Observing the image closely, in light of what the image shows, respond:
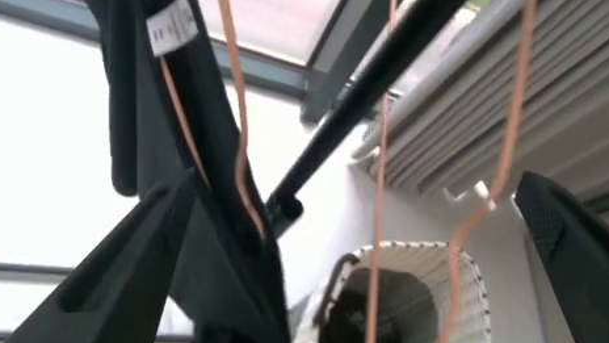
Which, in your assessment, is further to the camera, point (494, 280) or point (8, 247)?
point (494, 280)

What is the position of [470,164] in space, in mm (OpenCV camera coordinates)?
(512, -20, 1291)

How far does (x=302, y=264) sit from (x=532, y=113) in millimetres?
734

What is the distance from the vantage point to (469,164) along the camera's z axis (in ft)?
4.24

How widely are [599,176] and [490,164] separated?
14.04 inches

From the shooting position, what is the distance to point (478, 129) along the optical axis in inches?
44.71

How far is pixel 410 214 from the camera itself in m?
1.42

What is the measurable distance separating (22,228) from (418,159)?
103.0cm

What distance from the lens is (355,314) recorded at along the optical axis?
1.17 m

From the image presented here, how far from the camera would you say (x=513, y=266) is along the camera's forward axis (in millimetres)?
1561

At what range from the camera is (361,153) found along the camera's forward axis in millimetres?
1356

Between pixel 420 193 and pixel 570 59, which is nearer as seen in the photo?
pixel 570 59

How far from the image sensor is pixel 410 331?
3.536ft

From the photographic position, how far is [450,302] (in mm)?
945

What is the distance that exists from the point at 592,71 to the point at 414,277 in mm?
619

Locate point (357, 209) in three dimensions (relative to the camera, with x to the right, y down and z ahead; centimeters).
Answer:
(16.8, 12.1, 133.0)

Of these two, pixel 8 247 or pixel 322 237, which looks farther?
pixel 322 237

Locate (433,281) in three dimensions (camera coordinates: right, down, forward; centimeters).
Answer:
(30.7, 26.2, 98.5)

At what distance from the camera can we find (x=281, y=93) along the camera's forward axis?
4.450 ft

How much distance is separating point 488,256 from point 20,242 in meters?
1.43

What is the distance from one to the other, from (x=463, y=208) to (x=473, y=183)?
6.11 inches
